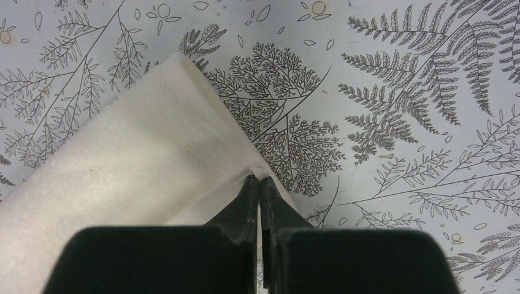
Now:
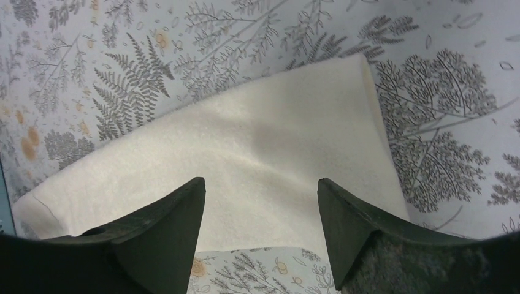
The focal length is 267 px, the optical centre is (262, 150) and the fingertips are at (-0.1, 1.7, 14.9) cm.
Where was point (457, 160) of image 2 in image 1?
[315, 137]
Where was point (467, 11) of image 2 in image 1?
[258, 6]
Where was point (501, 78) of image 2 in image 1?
[311, 53]
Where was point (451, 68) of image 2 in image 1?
[269, 58]
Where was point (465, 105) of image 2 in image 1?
[296, 86]
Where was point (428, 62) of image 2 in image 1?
[249, 59]
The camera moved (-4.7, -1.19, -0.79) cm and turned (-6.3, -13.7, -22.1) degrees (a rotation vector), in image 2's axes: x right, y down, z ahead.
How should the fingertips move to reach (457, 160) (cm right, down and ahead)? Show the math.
Match in image 1: (315, 137)
Lens distortion: small
Corrected for the turn = (315, 137) rotated by (6.3, 13.7, 22.1) degrees = (392, 142)
Disparity in x = 392 − 457 = -65 px
Pixels from centre = 392 − 262 = 130 px
Depth = (focal length × move right − pixels from centre × move ahead) / disparity = (267 × (-4.7) − 130 × (-0.79)) / (-65) = (-1254.9 − (-102.7)) / (-65) = -1152.2 / (-65) = 17.7 cm
Right of the camera ≈ 13.1 cm
Down from the camera ≈ 0.7 cm
Offset = (right, down, depth) − fingertips = (13.1, 0.7, 17.7) − (-0.1, 1.7, 14.9) = (13.2, -1.0, 2.8) cm
Between the fingers? no
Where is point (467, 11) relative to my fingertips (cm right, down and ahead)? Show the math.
Match in image 1: (258, 6)
Lens distortion: small
Corrected for the turn = (258, 6) rotated by (6.3, 13.7, 22.1) degrees = (392, -19)
Disparity in x = 392 − 467 = -75 px
Pixels from centre = 392 − 262 = 130 px
Depth = (focal length × move right − pixels from centre × move ahead) / disparity = (267 × (-4.7) − 130 × (-0.79)) / (-75) = (-1254.9 − (-102.7)) / (-75) = -1152.2 / (-75) = 15.4 cm
Right of the camera ≈ 12.0 cm
Down from the camera ≈ -8.2 cm
Offset = (right, down, depth) − fingertips = (12.0, -8.2, 15.4) − (-0.1, 1.7, 14.9) = (12.1, -9.9, 0.5) cm
Between the fingers? no
